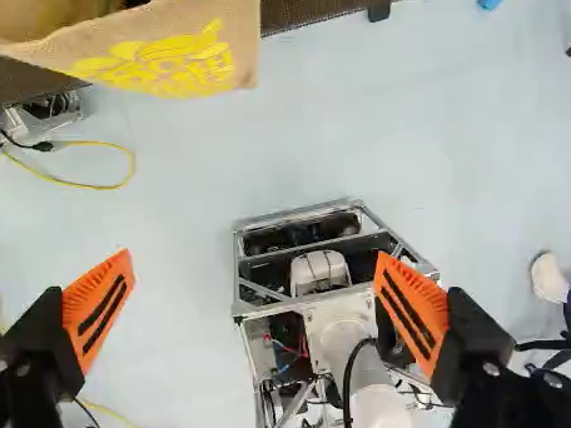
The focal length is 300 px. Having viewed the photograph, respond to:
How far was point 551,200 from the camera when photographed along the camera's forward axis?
1.487 metres

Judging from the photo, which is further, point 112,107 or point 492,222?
point 492,222

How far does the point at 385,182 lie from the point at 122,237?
113.2cm

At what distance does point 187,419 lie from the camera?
1701mm

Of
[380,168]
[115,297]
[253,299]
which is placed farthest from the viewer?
[380,168]

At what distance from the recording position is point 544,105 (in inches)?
50.77

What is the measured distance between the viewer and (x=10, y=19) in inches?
7.00

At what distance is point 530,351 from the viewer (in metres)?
1.876

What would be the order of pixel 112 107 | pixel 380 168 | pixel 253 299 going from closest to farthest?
pixel 253 299 → pixel 112 107 → pixel 380 168

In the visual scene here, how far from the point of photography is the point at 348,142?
120.7 centimetres

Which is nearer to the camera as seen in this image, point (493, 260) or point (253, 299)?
point (253, 299)

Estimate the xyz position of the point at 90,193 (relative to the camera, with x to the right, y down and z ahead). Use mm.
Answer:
(-776, -81, 1122)

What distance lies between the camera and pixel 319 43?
3.410 feet

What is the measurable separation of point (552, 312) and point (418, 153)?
1.297 metres

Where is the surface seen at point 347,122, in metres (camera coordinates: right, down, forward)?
(0.237, -0.357, 1.173)

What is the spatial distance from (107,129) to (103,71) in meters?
0.988

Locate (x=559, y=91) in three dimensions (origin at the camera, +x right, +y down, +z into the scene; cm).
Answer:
(110.1, -49.6, 127.8)

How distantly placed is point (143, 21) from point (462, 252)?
1.659 m

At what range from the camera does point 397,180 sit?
131.1 centimetres

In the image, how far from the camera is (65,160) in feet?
3.457

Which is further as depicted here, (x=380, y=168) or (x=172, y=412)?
(x=172, y=412)

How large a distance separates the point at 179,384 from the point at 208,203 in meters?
1.040

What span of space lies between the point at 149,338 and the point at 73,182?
82.6 centimetres
